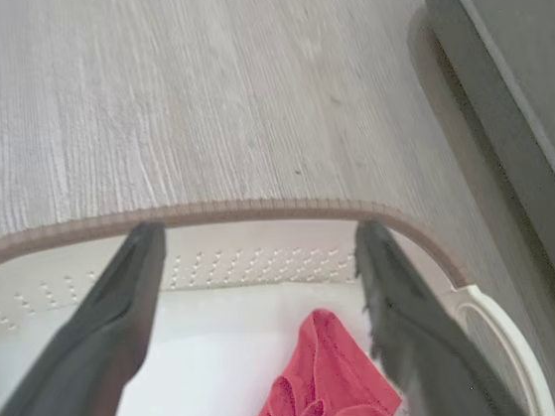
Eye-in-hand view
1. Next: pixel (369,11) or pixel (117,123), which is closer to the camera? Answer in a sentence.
Looking at pixel (369,11) and pixel (117,123), the camera sits closer to pixel (117,123).
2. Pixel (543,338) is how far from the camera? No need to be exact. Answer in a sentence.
The image puts pixel (543,338) at a depth of 453 mm.
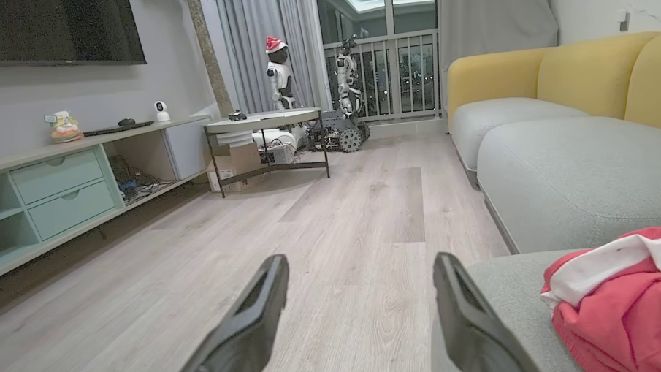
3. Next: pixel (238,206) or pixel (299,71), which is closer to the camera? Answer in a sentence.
Looking at pixel (238,206) and pixel (299,71), the camera sits closer to pixel (238,206).
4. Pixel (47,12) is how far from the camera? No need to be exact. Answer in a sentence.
The image puts pixel (47,12) at a depth of 1876 mm.
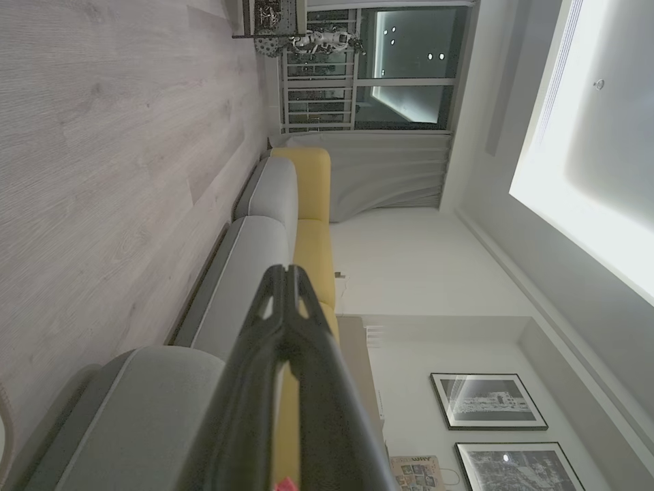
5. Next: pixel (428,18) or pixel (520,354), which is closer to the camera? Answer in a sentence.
Looking at pixel (428,18) and pixel (520,354), the camera sits closer to pixel (520,354).
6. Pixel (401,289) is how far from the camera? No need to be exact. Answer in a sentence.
The image puts pixel (401,289) at a depth of 2885 mm.
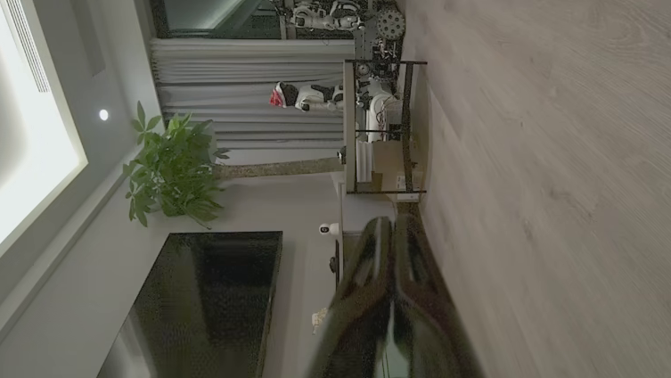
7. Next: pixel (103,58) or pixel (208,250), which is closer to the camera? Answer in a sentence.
Looking at pixel (103,58) and pixel (208,250), the camera sits closer to pixel (208,250).
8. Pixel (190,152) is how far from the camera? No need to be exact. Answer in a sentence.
The image puts pixel (190,152) at a depth of 3299 mm.
